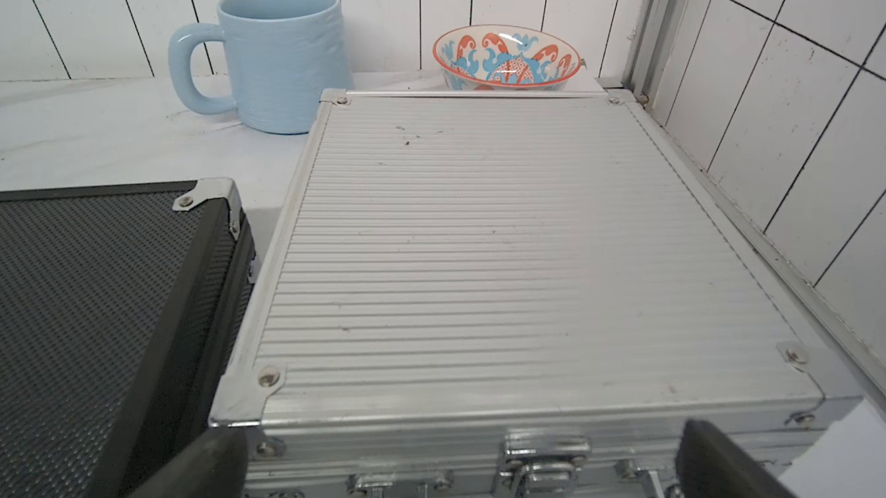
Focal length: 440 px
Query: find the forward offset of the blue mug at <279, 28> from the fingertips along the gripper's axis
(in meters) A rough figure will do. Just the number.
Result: 0.27
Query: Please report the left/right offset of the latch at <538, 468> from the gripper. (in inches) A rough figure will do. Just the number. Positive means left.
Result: -1
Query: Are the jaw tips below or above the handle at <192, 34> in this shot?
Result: Below
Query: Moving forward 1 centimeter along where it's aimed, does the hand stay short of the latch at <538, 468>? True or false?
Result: True
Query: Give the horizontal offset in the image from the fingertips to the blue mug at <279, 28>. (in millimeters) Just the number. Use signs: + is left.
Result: 132
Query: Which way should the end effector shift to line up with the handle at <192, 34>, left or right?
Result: left
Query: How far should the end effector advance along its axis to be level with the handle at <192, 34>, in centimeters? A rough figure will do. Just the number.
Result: 27
